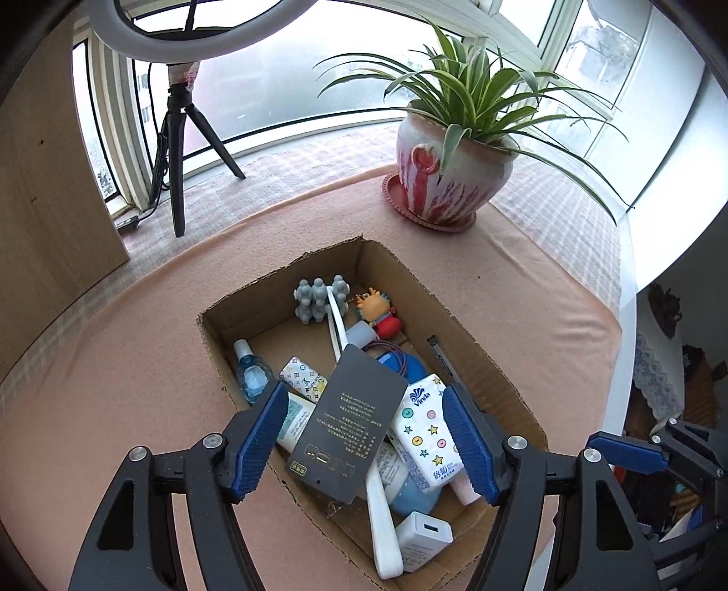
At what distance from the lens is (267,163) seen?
409 millimetres

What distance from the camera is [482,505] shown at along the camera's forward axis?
0.616 feet

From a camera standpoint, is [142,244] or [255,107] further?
[255,107]

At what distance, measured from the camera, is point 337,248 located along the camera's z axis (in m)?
0.238

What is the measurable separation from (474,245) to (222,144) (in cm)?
38.9

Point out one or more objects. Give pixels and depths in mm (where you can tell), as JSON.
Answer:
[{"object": "open cardboard box", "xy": [478, 363], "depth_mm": 211}, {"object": "white charger", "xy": [422, 537], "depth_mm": 135}, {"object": "wooden board", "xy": [45, 204]}, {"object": "tripod", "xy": [177, 149], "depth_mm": 236}, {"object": "potted plant", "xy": [449, 177], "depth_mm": 283}, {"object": "blue bottle", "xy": [250, 377], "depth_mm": 202}]

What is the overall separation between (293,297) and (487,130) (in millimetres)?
285

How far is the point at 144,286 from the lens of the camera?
9.69 inches

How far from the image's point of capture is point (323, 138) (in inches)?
19.21

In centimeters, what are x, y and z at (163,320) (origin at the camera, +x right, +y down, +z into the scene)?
(-20.9, 1.1, 23.4)

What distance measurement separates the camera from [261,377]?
0.669 ft

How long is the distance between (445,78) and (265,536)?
39.5 centimetres

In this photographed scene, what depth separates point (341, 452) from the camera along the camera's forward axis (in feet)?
0.513

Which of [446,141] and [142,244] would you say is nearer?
[446,141]

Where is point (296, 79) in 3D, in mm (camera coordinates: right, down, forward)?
(-132, -441, 390)

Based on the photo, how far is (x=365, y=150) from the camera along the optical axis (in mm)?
483

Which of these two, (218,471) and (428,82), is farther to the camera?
(428,82)

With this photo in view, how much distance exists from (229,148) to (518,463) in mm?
553
